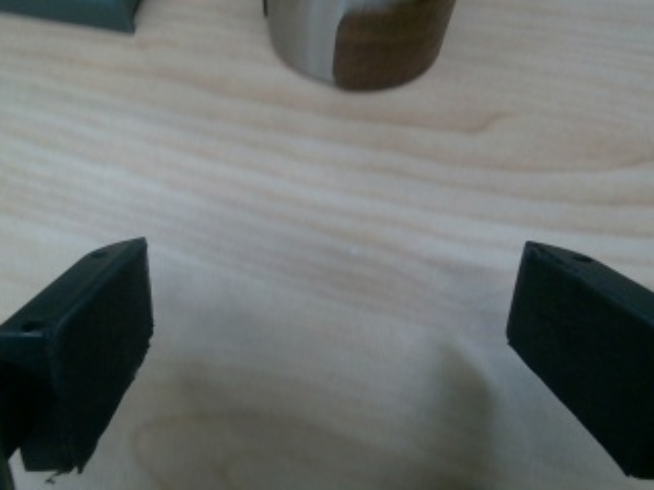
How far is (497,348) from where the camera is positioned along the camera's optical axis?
0.384 feet

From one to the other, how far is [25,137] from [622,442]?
172 millimetres

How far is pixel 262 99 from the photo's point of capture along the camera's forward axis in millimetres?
155

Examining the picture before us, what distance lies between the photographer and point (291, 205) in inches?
5.25

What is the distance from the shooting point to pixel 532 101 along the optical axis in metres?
0.163

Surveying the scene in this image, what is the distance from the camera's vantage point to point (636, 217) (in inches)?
5.57

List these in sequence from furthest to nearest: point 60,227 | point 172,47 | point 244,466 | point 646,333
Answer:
point 172,47
point 60,227
point 244,466
point 646,333

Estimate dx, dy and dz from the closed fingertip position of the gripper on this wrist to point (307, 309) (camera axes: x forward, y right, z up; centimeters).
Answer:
(0.5, -0.3, -1.1)

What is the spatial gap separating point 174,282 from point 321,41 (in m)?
0.090

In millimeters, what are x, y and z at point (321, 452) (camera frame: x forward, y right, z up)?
(101, -1, -47)

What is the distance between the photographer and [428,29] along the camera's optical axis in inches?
5.71

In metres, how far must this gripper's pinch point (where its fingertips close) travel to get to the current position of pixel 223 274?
0.028

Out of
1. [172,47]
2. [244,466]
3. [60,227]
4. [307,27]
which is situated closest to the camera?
[244,466]

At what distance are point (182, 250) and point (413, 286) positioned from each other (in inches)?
2.55

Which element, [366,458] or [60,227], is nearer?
[366,458]

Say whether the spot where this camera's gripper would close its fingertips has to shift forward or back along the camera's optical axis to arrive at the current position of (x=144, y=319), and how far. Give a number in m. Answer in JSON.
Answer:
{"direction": "back", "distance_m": 0.031}

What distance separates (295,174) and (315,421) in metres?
0.073

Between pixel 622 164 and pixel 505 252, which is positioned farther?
pixel 622 164

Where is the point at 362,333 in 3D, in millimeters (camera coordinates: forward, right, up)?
(115, 9, -23)

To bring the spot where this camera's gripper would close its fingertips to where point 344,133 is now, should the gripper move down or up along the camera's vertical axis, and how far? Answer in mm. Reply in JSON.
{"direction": "up", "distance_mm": 44}

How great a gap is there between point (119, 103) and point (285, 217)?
7.6cm

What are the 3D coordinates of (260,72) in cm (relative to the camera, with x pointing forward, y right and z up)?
(16.1, -2.5, 6.3)

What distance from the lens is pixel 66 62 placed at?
0.159 metres

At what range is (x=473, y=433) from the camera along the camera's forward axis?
106 millimetres

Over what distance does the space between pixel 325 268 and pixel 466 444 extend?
5.4 centimetres

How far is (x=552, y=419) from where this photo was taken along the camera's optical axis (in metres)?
0.109

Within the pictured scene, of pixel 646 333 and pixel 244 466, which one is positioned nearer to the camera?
pixel 646 333
